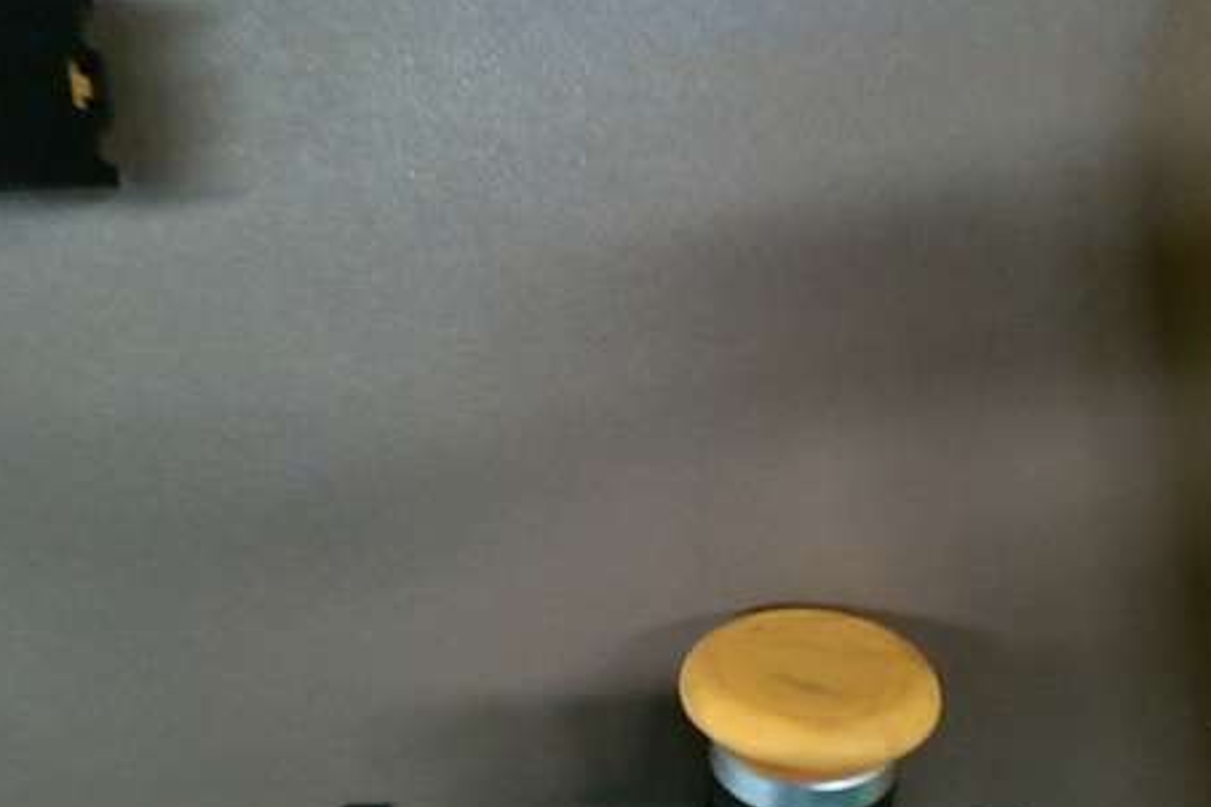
the yellow-orange cap near (814, 693)_width (m):
0.039
the yellow-orange cap near (814, 693) depth value (m):
0.151
